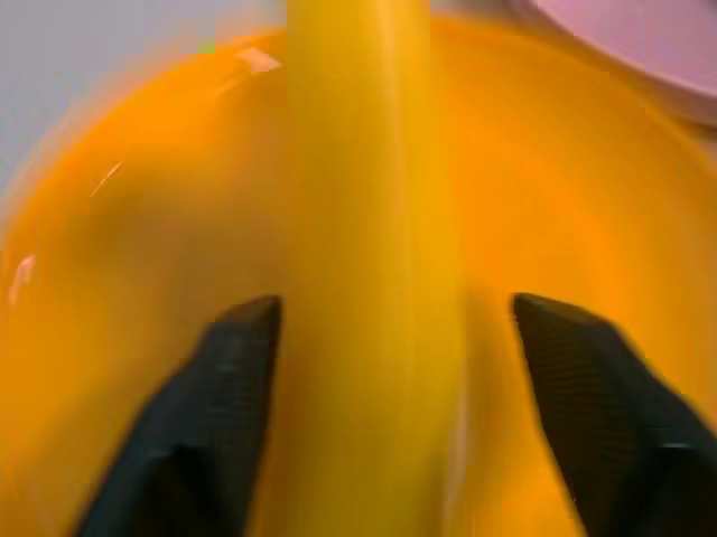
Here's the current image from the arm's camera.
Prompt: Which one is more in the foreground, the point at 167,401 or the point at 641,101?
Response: point at 167,401

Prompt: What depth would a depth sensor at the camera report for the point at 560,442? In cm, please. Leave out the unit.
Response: 8.0

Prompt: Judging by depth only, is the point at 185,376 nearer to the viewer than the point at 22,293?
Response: yes

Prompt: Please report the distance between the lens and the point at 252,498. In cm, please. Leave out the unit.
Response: 7.0

